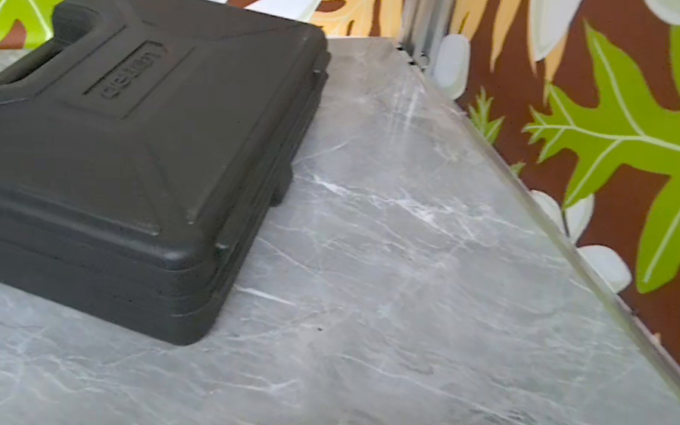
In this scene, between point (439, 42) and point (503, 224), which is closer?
point (503, 224)

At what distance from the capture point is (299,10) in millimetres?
511

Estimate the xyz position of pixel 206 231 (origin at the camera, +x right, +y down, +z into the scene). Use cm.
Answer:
(-5.7, 0.7, 21.1)

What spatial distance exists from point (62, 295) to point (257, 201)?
0.10 meters

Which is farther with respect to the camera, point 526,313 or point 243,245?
point 526,313

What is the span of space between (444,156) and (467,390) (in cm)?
17.9

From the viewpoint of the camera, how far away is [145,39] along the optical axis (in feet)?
1.02

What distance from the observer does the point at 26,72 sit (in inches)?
12.09

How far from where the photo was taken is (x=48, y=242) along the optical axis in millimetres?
210

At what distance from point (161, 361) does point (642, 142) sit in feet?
1.04

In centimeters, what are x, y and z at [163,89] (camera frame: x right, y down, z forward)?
(-10.0, -6.4, 27.5)

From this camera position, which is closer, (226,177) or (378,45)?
(226,177)

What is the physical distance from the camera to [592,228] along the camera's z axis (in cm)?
39.8

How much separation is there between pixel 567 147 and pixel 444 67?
18.5cm

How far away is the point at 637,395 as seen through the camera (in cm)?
26.8

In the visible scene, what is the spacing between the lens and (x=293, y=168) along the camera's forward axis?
349 mm

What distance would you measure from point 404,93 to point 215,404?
301 millimetres

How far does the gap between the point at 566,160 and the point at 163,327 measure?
0.33 metres

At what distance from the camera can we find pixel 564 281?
0.32 metres

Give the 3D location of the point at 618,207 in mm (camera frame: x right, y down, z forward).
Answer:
(188, -4, 373)

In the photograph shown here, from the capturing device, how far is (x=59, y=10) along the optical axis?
0.33m

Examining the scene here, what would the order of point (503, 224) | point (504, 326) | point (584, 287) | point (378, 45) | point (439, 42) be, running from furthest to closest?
point (439, 42) → point (378, 45) → point (503, 224) → point (584, 287) → point (504, 326)

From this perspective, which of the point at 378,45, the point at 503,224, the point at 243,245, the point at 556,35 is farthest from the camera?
the point at 378,45
